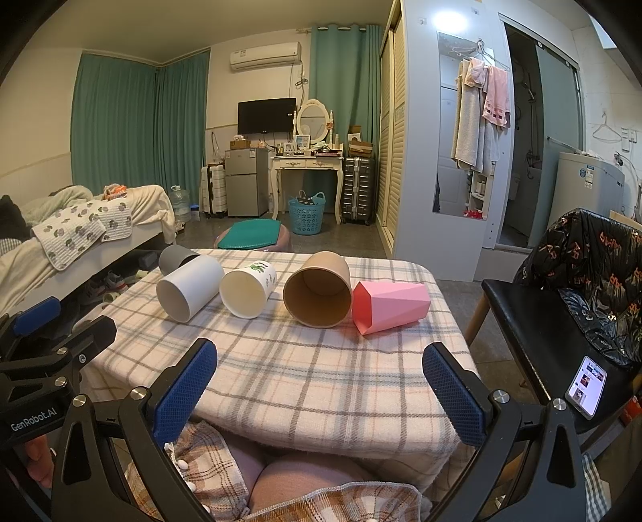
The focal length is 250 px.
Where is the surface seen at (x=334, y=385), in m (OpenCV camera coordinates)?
(0.015, 0.119, 0.237)

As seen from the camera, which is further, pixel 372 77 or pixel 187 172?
pixel 187 172

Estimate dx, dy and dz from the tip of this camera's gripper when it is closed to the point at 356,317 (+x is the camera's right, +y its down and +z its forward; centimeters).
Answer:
(4.8, 2.7, 19.9)

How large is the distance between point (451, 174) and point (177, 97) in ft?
12.08

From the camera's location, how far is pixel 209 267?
0.35 m

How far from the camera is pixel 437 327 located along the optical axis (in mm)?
317

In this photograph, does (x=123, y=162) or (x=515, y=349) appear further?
(x=123, y=162)

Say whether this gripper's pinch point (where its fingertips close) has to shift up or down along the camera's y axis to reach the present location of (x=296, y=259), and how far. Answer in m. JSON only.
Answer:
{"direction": "up", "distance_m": 0.059}

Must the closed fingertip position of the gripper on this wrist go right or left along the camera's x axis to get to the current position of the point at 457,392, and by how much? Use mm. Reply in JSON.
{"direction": "right", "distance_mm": 49}

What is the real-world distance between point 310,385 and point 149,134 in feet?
13.28

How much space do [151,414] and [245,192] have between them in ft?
9.40

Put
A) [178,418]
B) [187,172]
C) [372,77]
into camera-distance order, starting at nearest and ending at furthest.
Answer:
[178,418], [372,77], [187,172]

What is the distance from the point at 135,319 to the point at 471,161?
152.3cm

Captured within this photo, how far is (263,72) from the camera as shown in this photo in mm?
2277

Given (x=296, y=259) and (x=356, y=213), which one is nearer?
(x=296, y=259)

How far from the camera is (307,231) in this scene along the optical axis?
87.25 inches

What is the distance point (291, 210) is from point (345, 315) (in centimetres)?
197.2

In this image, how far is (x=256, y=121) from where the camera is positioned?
2.54m

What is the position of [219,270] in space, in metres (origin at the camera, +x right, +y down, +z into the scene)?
(-0.159, 0.001, 0.368)

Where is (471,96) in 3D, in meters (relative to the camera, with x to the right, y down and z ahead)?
(0.843, -0.966, 0.933)

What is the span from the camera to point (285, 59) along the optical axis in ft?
6.96

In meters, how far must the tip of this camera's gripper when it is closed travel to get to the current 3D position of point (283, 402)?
0.13

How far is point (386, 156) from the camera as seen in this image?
2.05 metres

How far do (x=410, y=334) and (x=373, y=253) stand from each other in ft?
5.35

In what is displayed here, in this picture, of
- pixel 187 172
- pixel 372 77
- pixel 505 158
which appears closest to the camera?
pixel 505 158

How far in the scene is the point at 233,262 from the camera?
1.663 ft

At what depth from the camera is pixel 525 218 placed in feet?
6.27
